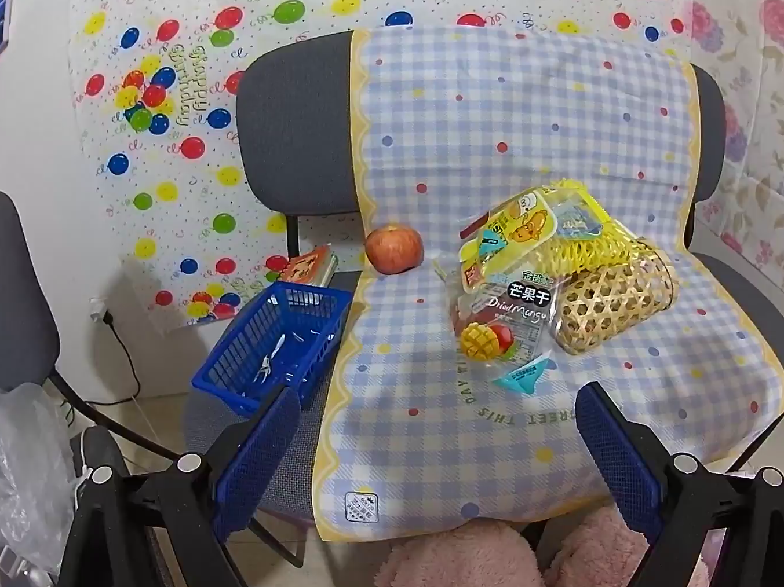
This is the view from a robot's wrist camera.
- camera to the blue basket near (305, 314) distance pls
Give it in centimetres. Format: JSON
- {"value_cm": 41.0}
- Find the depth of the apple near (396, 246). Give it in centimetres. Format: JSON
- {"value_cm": 49.2}
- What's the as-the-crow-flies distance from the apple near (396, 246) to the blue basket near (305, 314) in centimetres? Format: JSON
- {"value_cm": 15.8}
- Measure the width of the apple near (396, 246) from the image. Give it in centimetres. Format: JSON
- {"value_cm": 8.2}
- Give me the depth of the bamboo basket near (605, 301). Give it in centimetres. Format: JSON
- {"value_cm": 32.2}
